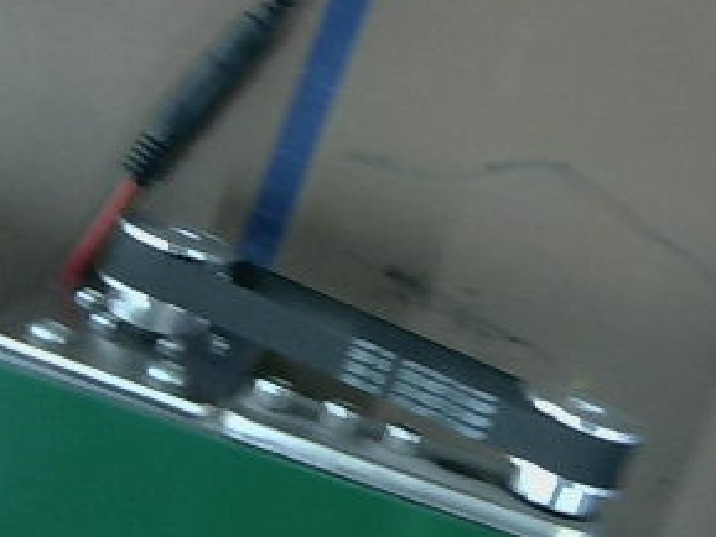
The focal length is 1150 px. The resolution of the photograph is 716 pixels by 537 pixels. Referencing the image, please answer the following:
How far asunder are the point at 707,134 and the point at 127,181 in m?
0.147

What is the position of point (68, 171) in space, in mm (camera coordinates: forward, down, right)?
(296, -24, -72)

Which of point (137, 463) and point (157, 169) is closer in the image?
point (137, 463)

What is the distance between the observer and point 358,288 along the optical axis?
29.9 centimetres

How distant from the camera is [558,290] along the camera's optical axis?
0.972 feet

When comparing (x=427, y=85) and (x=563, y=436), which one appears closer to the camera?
(x=563, y=436)

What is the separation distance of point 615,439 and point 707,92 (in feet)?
0.344

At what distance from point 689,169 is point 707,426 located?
70mm

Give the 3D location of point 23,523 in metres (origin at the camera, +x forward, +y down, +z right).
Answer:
(0.239, 0.051, -0.066)

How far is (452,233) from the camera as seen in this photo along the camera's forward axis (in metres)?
0.295

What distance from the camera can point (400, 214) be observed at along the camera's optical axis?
0.968ft

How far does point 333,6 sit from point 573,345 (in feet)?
0.351

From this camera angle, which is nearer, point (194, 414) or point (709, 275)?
point (194, 414)

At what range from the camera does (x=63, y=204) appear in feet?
0.977

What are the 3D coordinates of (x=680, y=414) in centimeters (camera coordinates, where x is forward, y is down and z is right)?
(30.0, 3.9, 8.6)

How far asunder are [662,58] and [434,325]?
91 millimetres

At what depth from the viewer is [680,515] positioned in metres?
0.304

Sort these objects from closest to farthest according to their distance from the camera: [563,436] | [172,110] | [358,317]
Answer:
[563,436], [358,317], [172,110]

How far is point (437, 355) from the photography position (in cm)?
24.5

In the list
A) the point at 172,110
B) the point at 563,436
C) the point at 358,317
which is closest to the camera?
the point at 563,436

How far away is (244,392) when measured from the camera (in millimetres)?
243

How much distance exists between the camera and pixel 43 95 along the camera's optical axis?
29.4 centimetres
